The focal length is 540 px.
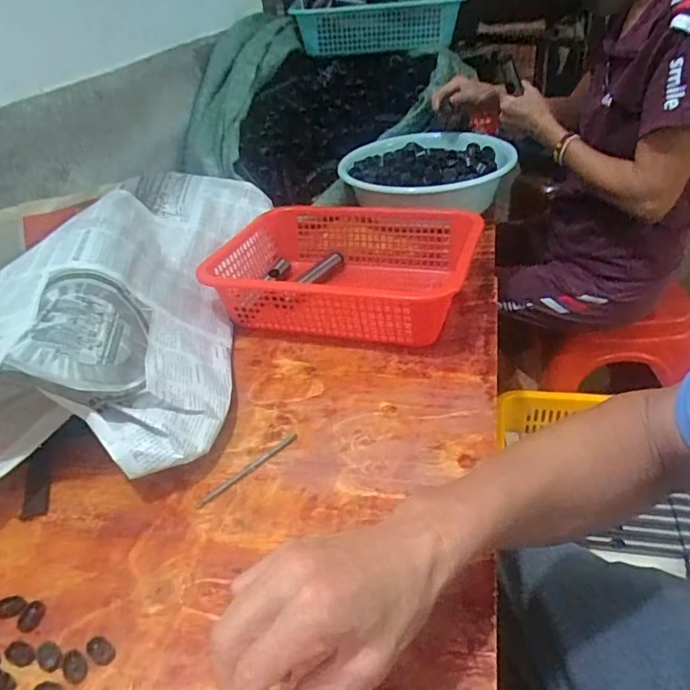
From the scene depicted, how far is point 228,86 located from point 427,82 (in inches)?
15.11

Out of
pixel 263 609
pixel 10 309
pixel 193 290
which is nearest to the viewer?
pixel 263 609

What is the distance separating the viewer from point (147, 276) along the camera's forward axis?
0.650 metres

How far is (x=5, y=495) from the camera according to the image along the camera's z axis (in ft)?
1.697

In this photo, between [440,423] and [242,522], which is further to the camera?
[440,423]

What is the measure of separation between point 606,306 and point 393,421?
555 millimetres

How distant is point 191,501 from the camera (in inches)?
19.52

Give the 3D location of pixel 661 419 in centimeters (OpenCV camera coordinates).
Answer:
(22.2, 5.2, 37.8)

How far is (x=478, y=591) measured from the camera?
39.6cm

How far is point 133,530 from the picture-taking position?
473mm

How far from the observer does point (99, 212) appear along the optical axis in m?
0.656

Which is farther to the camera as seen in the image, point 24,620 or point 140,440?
point 140,440

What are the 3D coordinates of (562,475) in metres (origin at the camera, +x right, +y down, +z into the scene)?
(0.147, 0.088, 0.364)

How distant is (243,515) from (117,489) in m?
0.133

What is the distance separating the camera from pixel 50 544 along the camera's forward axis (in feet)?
1.541

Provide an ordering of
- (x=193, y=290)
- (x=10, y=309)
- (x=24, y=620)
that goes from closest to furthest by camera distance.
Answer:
1. (x=24, y=620)
2. (x=10, y=309)
3. (x=193, y=290)

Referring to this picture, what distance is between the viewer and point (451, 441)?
52.0 cm

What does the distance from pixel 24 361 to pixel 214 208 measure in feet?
1.309

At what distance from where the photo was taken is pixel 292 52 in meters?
0.945

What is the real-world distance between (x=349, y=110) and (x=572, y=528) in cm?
86.0

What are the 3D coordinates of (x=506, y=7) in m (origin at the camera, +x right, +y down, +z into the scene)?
(0.355, -0.743, 1.177)

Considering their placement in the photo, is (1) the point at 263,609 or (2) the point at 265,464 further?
(2) the point at 265,464

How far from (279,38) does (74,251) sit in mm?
586
